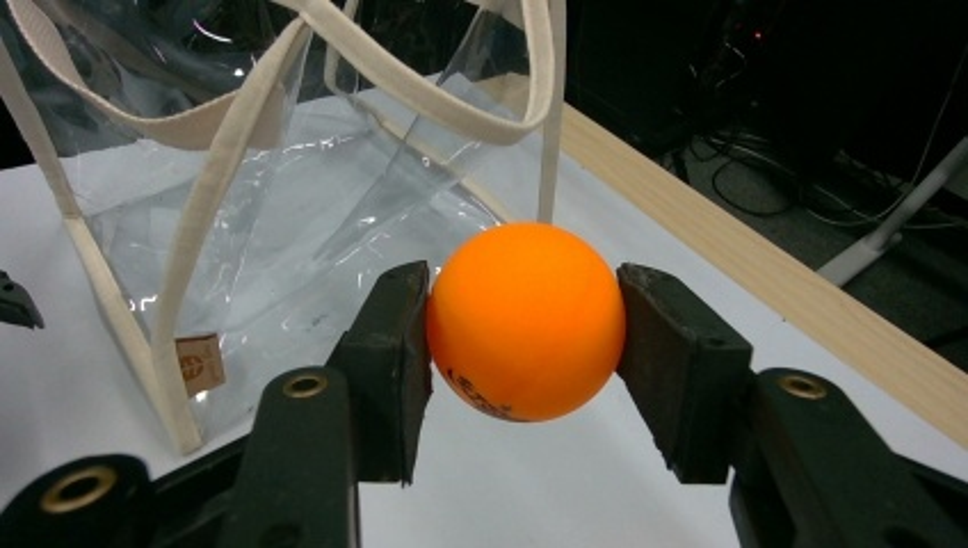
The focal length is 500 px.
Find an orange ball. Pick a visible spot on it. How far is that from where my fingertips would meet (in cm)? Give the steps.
Where the fingertips would meet: pixel (522, 302), depth ≈ 11.2 cm
Orange ball: pixel (526, 311), depth ≈ 7.3 cm
Ahead = object depth - fingertip depth = 7.3 - 11.2 = -3.9 cm
Right of the fingertips ≈ -0.3 cm
Down from the fingertips ≈ -0.1 cm
Distance = sqrt(ahead^2 + right^2 + down^2) = sqrt((-3.9)^2 + (-0.3)^2 + (-0.1)^2) = 3.9 cm
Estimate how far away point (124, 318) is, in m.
0.274
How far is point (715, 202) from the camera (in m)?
1.513
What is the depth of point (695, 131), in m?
1.684
